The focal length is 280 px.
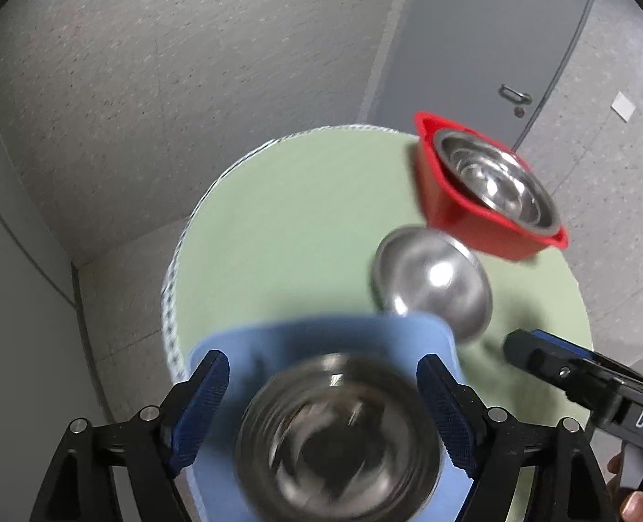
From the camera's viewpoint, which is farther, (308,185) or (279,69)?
(279,69)

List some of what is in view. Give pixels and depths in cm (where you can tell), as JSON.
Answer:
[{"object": "door", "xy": [503, 54]}, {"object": "red tub", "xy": [473, 221]}, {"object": "blue square plate", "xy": [321, 340]}, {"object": "steel bowl", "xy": [337, 445]}, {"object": "round green table", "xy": [298, 236], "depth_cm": 34.0}]

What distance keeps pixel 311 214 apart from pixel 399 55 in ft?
4.469

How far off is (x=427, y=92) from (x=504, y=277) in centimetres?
116.2

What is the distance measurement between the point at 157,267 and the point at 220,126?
2.439 feet

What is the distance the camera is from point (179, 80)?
0.759 m

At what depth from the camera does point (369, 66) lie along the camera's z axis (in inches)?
47.14

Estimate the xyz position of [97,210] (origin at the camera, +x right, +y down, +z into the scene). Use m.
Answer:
(-0.937, -0.219, 0.892)

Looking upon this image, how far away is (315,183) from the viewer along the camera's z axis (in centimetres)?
39.1

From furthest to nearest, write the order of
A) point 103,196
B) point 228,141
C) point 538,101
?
point 228,141 → point 103,196 → point 538,101

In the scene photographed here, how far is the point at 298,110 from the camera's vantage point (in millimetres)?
1206

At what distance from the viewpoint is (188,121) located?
3.001ft

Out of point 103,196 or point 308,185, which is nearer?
point 308,185

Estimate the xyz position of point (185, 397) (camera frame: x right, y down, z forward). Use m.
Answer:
(-0.044, 0.044, 0.076)

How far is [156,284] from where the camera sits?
119.7 cm

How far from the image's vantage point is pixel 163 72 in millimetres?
692

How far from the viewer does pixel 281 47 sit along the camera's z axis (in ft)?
2.898

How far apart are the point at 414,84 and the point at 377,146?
105.6 cm
